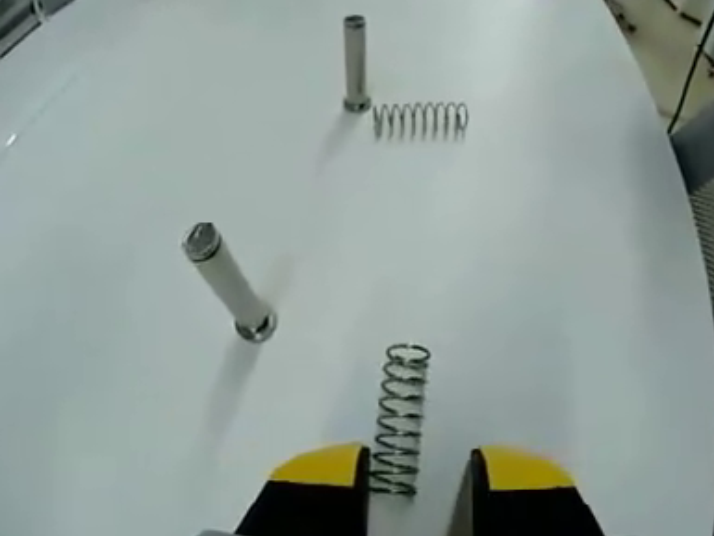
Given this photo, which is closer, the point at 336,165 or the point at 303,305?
the point at 303,305

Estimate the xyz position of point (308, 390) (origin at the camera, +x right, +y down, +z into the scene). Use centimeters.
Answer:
(-1.9, 4.4, 13.8)

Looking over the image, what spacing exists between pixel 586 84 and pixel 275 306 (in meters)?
0.270

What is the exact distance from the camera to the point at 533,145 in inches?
7.84

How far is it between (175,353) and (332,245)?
0.271ft

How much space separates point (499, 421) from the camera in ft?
0.413

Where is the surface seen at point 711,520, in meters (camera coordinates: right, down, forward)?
(0.140, 0.109, 0.086)

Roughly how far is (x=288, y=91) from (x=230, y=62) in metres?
0.081

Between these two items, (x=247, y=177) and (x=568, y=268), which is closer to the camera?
(x=568, y=268)

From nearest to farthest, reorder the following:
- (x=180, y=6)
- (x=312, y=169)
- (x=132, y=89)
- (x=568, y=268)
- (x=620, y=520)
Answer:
(x=620, y=520), (x=568, y=268), (x=312, y=169), (x=132, y=89), (x=180, y=6)

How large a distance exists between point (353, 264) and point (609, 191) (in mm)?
143

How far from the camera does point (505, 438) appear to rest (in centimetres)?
12.2

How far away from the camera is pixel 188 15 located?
0.357m

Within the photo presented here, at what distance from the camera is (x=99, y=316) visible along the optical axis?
161 mm

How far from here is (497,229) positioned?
0.170 meters

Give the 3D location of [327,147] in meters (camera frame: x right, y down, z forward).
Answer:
(-0.017, -0.065, 0.205)

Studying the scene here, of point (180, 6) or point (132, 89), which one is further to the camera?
point (180, 6)

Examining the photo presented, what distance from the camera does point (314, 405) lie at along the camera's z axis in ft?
0.444

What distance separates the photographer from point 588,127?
0.687ft

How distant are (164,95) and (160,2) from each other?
1.061 feet

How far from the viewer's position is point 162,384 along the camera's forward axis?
0.468 ft

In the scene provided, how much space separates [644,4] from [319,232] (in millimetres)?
4565

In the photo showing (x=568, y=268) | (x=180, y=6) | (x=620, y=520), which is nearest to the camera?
(x=620, y=520)
